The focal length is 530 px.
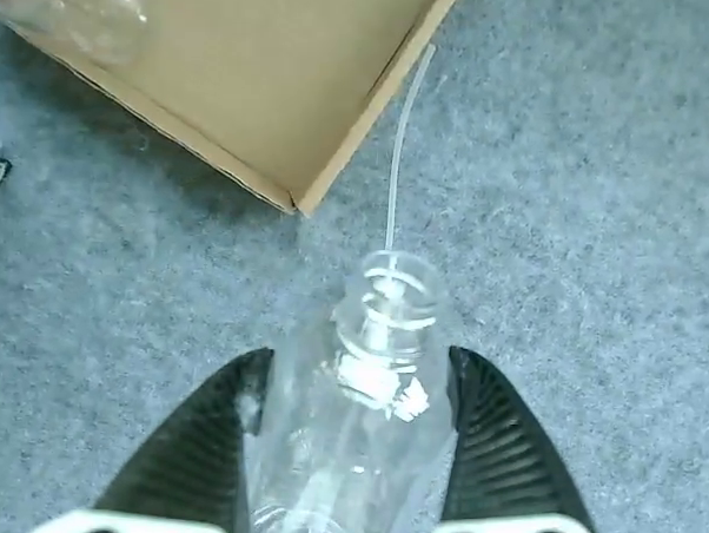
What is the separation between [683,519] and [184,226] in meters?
0.306

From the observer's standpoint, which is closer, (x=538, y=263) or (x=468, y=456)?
(x=468, y=456)

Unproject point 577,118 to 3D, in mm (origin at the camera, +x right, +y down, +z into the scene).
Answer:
(104, -69, 245)

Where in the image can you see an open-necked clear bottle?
(332,454)

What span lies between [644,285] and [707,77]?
0.336 feet

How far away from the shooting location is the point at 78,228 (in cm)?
24.1

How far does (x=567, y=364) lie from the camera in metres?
0.267

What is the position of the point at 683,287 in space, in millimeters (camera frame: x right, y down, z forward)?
(165, 10, 263)

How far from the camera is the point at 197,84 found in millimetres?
230

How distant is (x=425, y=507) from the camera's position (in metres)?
0.253

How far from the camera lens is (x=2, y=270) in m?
0.242

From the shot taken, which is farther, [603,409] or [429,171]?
[603,409]

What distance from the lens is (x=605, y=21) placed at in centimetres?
23.8

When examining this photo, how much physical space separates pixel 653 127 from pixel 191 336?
0.785 feet

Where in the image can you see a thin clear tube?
(401, 136)

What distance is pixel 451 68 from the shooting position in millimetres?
238

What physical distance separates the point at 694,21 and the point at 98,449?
1.134 ft

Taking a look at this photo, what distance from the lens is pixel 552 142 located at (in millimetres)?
246
